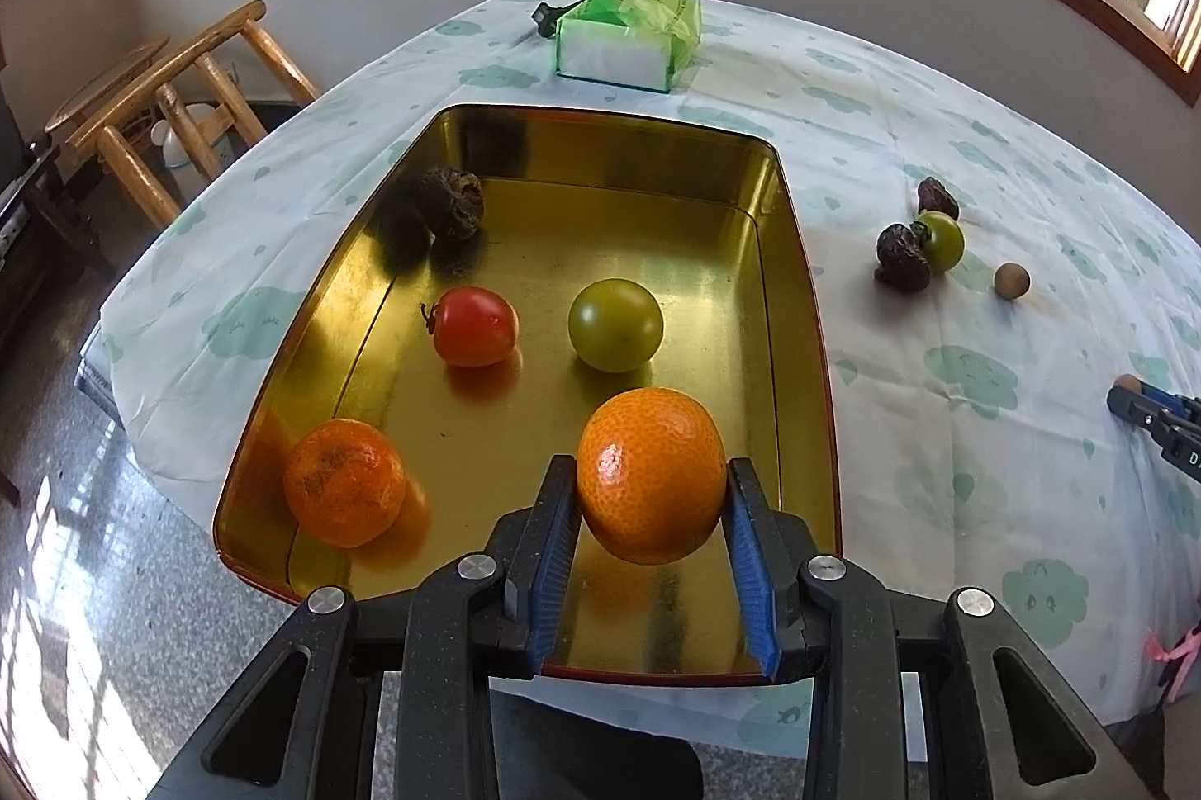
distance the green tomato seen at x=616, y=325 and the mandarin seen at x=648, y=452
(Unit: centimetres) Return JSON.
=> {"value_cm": 8.6}
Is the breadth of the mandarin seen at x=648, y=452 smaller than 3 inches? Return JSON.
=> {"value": true}
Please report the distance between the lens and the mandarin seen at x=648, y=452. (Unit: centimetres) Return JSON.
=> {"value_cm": 10.2}
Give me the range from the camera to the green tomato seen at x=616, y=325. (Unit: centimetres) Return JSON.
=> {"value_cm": 18.3}
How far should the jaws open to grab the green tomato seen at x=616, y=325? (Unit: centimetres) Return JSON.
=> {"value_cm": 3.5}
